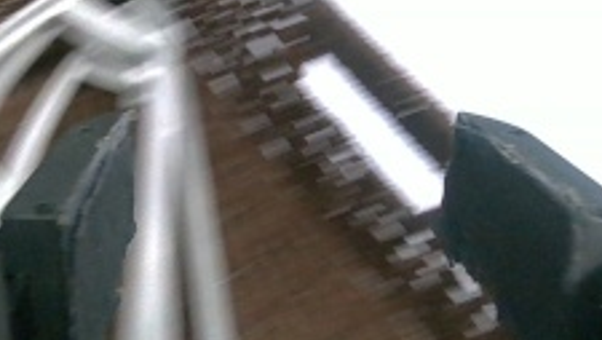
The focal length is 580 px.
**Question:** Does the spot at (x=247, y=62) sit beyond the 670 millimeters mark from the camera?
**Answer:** no

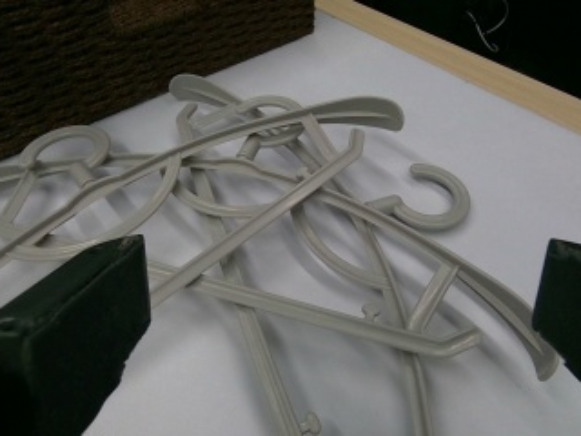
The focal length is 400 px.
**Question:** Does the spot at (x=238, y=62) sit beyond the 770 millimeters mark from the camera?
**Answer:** no

